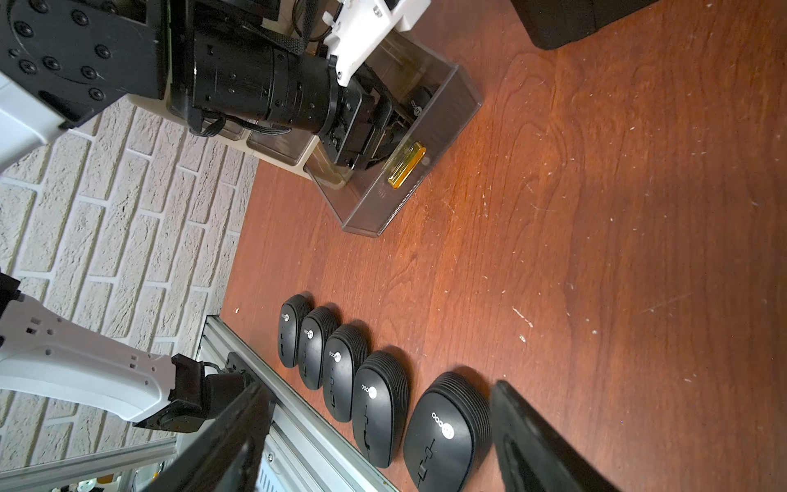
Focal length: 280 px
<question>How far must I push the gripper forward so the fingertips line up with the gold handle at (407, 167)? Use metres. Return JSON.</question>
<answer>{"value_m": 0.231}</answer>
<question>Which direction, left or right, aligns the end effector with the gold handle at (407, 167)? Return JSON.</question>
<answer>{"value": "right"}</answer>
